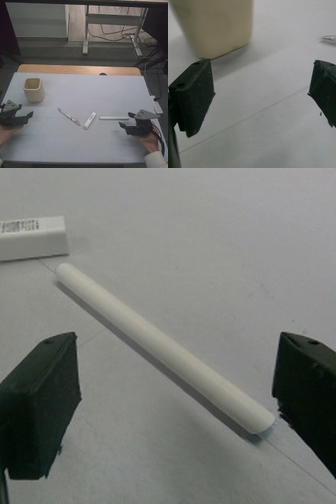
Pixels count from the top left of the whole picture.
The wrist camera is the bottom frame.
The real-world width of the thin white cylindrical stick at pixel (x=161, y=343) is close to 1.1 centimetres.
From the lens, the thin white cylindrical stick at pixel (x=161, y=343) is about 15.4 centimetres away.
